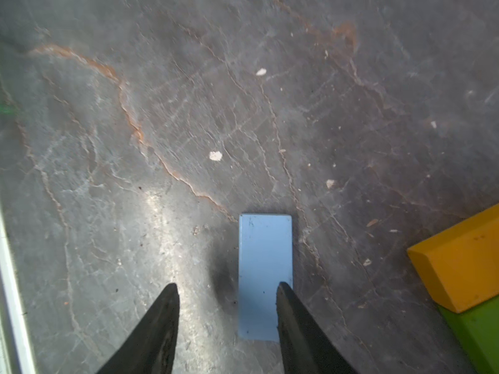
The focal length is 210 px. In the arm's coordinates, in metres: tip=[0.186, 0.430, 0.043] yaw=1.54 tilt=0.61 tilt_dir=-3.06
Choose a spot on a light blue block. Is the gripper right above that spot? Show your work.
Light blue block: pixel (264, 258)
Where the gripper would land: (233, 278)
Gap right in the image ≈ 0.018 m
Gap up in the image ≈ 0.015 m
Image right, in the arm's axes = (cos(yaw), sin(yaw)) = (cos(1.54), sin(1.54)) = (0.031, 1.000)
Image up, in the arm's axes = (-sin(yaw), cos(yaw)) = (-1.000, 0.031)
Move = gap right · image right + gap up · image up = 0.018 · (0.031, 1.000) + 0.015 · (-1.000, 0.031) = (-0.014, 0.018) m
Goal = tip + move = (0.186, 0.430) + (-0.014, 0.018) = (0.172, 0.448) m
Length of the move = √((-0.014)² + 0.018²) = 0.023 m
Lined up (within 0.02 m)? 0.023 ≥ 0.02, so no
